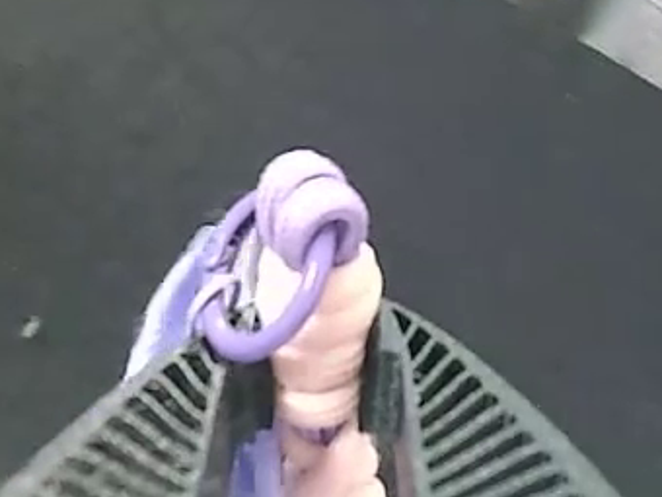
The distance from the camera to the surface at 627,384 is 38.8 cm.
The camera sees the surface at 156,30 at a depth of 45.4 cm.
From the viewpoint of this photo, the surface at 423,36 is 46.9 cm away.
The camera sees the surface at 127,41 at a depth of 44.9 cm.
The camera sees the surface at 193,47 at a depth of 45.0 cm.
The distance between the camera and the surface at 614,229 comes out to 42.5 cm.
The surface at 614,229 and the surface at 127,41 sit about 26.1 cm from each other.
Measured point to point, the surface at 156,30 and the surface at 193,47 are 2.2 cm apart.
